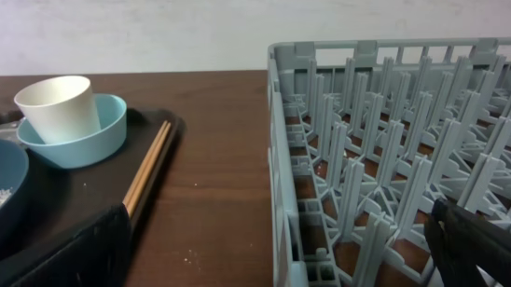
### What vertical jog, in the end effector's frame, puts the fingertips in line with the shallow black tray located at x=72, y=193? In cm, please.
The TCP, moving up or down in the tool frame to center on the shallow black tray located at x=72, y=193, needs to go 13.8 cm down.

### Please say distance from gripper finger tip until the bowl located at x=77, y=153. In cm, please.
Roughly 33.5 cm.

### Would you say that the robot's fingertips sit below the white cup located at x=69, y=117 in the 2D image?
Yes.

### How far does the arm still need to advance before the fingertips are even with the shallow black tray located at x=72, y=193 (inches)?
About 7.4 in along the axis.

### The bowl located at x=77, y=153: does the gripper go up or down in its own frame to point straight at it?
To aim directly at the bowl located at x=77, y=153, the end effector must shift, in its own frame, down.

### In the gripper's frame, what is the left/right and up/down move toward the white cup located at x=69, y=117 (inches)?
In the gripper's frame, pointing the fingers straight at the white cup located at x=69, y=117 calls for a shift of 8.9 in left and 2.6 in down.

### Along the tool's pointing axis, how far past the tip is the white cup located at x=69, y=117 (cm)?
I'd say 22.9 cm.

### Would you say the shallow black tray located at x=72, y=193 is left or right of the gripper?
It's left for the shallow black tray located at x=72, y=193.

